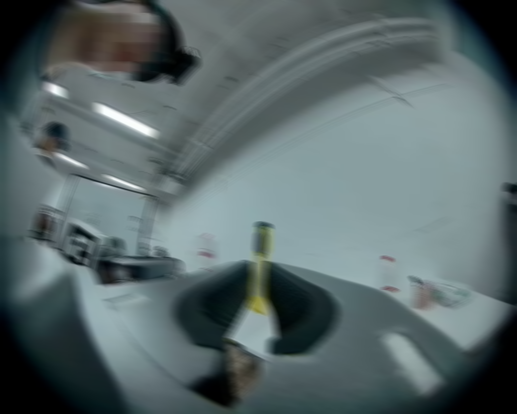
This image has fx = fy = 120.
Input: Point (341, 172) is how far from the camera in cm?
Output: 78 centimeters.
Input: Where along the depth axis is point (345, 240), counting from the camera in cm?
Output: 66 centimeters.
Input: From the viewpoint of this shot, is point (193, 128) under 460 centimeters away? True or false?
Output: True.
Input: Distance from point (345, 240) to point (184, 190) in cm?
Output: 358 centimeters.
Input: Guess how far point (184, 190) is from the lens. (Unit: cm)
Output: 305 centimeters.
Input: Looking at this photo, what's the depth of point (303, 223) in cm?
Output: 87 centimeters.
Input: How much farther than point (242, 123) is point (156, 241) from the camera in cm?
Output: 155 centimeters.
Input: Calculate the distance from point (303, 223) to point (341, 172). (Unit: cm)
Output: 47 centimeters.
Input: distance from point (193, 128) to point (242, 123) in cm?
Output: 111 centimeters.
